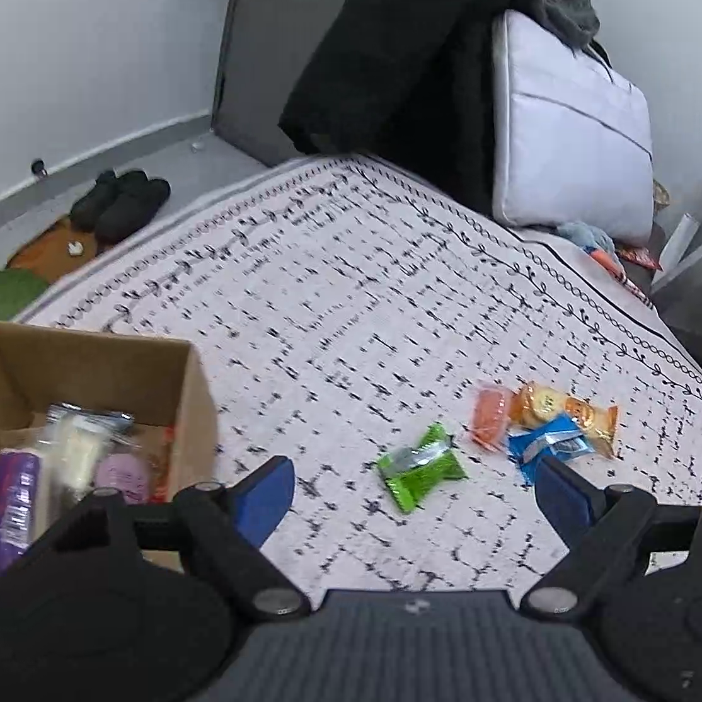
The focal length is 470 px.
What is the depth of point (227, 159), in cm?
128.6
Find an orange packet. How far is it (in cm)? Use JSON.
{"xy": [566, 414], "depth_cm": 37.1}
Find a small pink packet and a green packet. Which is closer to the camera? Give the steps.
Small pink packet: pixel (491, 414), depth ≈ 36.3 cm
Green packet: pixel (421, 467), depth ≈ 31.0 cm
Compare the depths: 31.0 < 36.3
Answer: green packet
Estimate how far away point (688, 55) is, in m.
0.631
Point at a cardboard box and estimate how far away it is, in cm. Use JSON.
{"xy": [194, 398], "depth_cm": 22.2}
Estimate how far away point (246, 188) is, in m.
0.468
